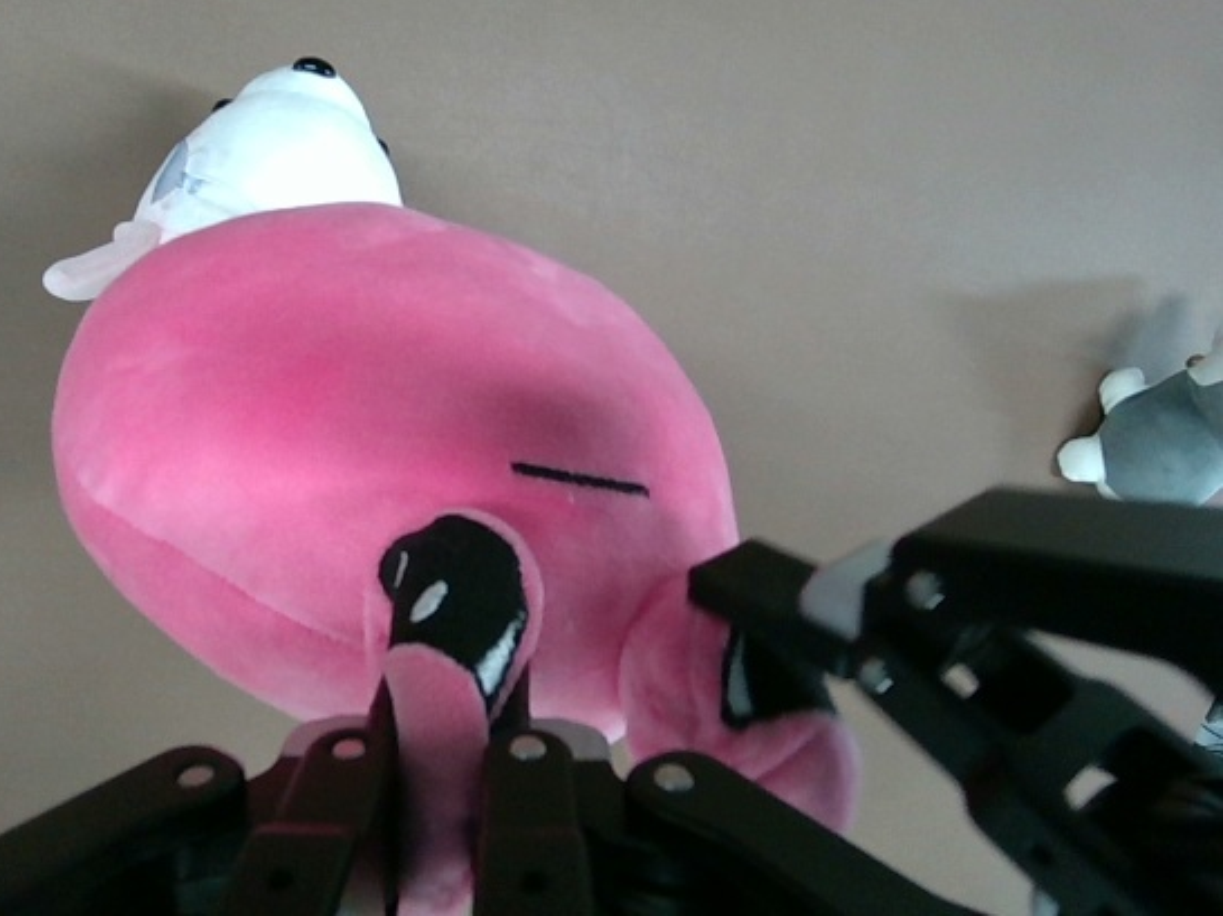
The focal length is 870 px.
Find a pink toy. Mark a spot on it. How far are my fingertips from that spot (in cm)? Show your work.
Where the fingertips would meet: pixel (458, 716), depth ~ 16.4 cm
Pink toy: pixel (368, 446), depth ~ 17.8 cm
Forward = object depth - fingertip depth = 17.8 - 16.4 = 1.4 cm
Right of the fingertips ~ -1.9 cm
Down from the fingertips ~ -5.0 cm
Distance = sqrt(forward**2 + right**2 + down**2) = sqrt(1.4**2 + (-1.9)**2 + (-5.0)**2) = 5.5 cm
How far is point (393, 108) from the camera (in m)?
0.474
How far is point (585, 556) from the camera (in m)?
0.173
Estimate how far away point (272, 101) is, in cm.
31.6
